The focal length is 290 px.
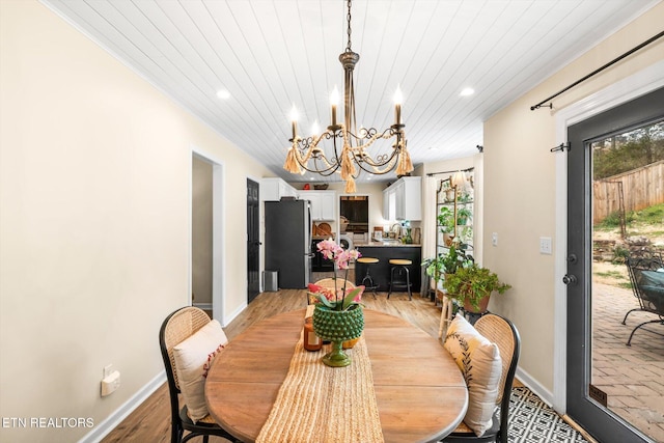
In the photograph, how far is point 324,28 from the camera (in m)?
1.66

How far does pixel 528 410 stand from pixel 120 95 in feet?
11.8

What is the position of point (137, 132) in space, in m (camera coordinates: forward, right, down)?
(2.18, -1.44, -0.66)

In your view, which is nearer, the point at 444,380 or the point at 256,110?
the point at 444,380

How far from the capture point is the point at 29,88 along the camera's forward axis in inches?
55.6

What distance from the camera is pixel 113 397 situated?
1.95 m

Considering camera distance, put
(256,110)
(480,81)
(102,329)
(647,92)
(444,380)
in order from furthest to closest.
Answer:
(256,110) > (480,81) > (102,329) > (647,92) > (444,380)

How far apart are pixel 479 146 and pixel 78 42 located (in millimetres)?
3987

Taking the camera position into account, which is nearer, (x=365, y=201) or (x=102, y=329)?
(x=102, y=329)

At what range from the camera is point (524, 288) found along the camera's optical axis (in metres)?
2.48

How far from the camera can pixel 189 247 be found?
291 cm

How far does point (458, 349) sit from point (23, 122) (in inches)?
90.0

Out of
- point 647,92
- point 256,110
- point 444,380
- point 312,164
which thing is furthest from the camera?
point 312,164

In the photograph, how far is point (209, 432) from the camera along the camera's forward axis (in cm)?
127

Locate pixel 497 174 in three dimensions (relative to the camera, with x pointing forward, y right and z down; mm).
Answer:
(2893, 1628, -459)

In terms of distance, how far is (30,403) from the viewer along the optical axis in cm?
142

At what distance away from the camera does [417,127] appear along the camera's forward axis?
345cm

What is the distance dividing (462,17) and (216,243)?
3353mm

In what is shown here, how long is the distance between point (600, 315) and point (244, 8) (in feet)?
8.84

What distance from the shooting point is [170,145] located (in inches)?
103

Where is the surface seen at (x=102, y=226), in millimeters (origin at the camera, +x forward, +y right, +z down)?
(1853, -1448, 33)

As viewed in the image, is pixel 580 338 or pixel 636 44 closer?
pixel 636 44

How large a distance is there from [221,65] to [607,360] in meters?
3.10
